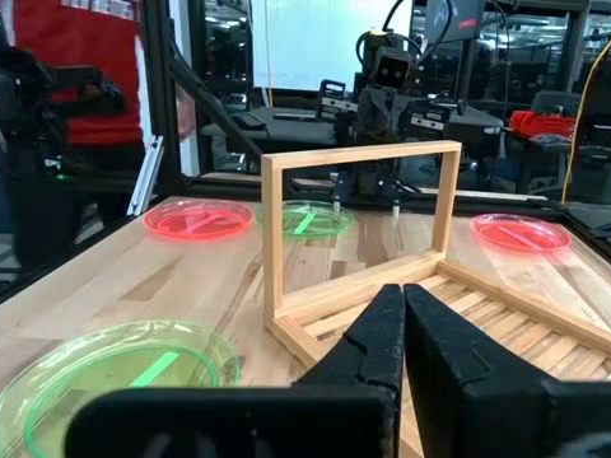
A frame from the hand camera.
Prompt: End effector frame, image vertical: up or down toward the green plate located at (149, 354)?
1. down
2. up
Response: 1

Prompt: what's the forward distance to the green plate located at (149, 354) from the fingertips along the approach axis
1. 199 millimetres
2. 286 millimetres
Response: 1

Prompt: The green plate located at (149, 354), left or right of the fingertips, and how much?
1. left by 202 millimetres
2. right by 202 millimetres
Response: 1

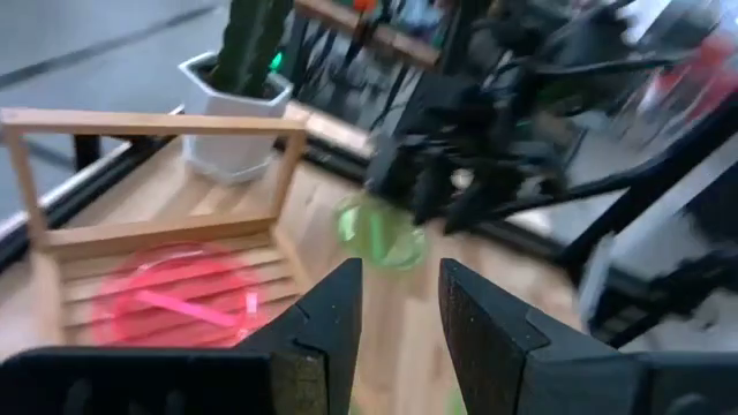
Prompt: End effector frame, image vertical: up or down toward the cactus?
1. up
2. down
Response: 1

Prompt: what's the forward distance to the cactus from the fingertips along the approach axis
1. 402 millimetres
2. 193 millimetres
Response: 1

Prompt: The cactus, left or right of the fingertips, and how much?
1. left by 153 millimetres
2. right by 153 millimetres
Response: 1

